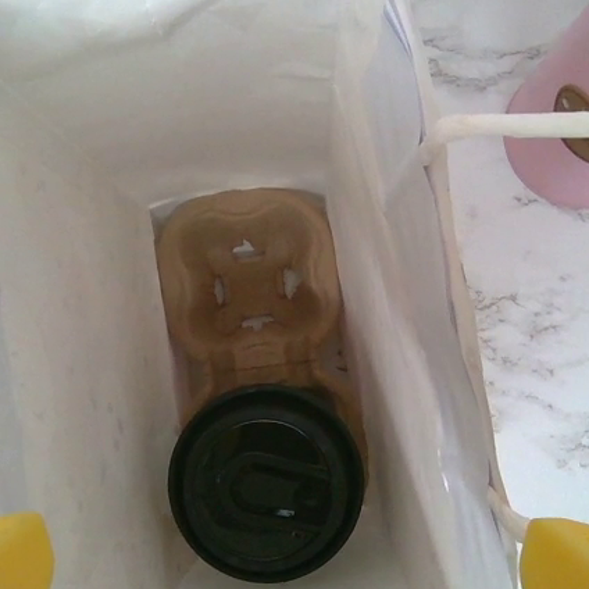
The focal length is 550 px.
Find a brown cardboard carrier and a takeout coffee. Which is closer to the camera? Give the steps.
Brown cardboard carrier: pixel (245, 279), depth ≈ 37.5 cm
Takeout coffee: pixel (267, 481), depth ≈ 23.5 cm
Depths: 23.5 < 37.5
Answer: takeout coffee
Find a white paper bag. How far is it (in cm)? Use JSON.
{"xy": [89, 342], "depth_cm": 21.8}
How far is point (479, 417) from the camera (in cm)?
11.2
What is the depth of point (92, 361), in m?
0.217
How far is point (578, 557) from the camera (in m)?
0.077
